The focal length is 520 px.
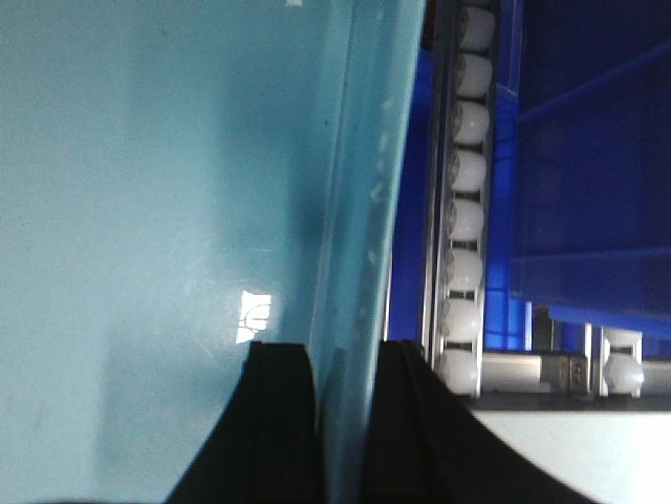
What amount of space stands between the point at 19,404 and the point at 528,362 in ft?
1.02

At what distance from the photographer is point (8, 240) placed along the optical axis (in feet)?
0.64

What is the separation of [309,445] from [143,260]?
14.7cm

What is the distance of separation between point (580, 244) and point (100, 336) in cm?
25.2

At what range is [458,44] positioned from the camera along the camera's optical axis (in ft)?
1.22

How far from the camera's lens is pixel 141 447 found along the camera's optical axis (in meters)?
0.22

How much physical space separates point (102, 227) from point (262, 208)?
0.205 feet

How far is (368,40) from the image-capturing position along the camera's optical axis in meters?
0.18

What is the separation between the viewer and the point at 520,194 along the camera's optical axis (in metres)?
0.36

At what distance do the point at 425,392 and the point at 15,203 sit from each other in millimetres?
175

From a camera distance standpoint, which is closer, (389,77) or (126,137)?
(389,77)

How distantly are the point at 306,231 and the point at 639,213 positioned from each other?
0.16 metres

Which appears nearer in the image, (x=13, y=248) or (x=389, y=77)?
(x=389, y=77)

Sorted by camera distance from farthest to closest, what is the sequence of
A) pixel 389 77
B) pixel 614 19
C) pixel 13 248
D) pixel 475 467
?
pixel 614 19 → pixel 13 248 → pixel 389 77 → pixel 475 467

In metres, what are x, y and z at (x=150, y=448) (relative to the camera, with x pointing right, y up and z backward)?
(-0.078, -0.091, -0.219)

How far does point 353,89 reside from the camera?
20.6 centimetres

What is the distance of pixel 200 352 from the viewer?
8.79 inches

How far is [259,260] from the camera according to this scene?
220 mm

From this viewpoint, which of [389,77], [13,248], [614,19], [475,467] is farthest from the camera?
[614,19]

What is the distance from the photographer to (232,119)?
0.702ft

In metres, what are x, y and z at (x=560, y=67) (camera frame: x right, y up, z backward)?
(0.143, 0.106, -0.331)

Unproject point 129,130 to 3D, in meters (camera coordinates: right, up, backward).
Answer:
(-0.080, 0.040, -0.203)
